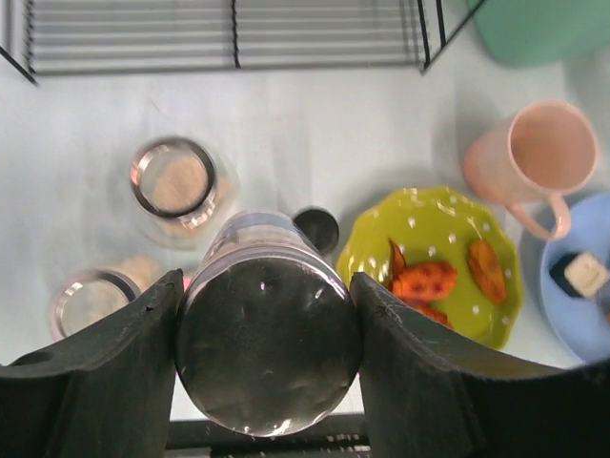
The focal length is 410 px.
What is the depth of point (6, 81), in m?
0.423
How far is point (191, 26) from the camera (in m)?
0.445
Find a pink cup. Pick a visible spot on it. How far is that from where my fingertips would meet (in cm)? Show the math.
Where the fingertips would meet: pixel (271, 282), depth ~ 14.9 cm
Pink cup: pixel (530, 161), depth ~ 43.6 cm
Ahead = object depth - fingertip depth = 43.6 - 14.9 = 28.7 cm
Right of the fingertips ~ 27.4 cm
Down from the fingertips ~ -9.2 cm
Distance = sqrt(ahead**2 + right**2 + down**2) = sqrt(28.7**2 + 27.4**2 + (-9.2)**2) = 40.7 cm
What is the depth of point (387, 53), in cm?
46.1
